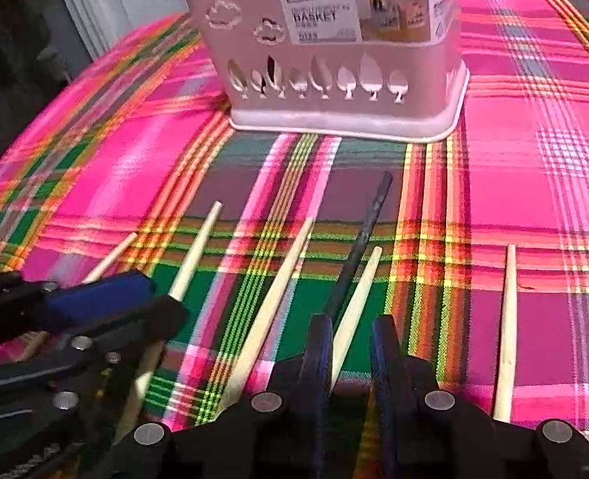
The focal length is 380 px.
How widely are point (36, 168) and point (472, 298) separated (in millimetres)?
400

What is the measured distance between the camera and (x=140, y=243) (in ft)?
0.650

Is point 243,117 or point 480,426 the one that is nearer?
point 480,426

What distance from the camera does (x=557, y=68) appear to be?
0.199m

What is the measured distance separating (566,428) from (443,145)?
15.1 cm

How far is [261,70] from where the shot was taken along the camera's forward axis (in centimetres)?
20.1

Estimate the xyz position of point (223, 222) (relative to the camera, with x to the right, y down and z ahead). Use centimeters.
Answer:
(-3.5, -0.8, 18.8)

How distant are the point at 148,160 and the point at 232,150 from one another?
70mm

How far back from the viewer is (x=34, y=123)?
0.438 m

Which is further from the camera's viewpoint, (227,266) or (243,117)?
(243,117)

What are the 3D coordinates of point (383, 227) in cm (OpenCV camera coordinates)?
(3.7, -0.5, 15.8)

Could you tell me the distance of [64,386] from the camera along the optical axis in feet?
0.314

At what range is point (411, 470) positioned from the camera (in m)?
0.064

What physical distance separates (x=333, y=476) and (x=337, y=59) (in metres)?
0.178

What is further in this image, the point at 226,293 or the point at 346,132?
the point at 346,132

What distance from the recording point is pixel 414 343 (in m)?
0.123

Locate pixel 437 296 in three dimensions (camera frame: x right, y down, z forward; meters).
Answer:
(0.051, 0.021, 0.131)

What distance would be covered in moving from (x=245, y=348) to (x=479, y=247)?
0.324ft

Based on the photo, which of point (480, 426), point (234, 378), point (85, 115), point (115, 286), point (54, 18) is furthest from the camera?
point (54, 18)

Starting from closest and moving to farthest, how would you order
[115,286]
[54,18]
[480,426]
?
[480,426], [115,286], [54,18]

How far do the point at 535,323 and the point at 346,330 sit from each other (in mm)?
68

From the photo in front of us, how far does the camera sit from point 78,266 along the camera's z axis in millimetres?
204

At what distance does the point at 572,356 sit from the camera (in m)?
0.100
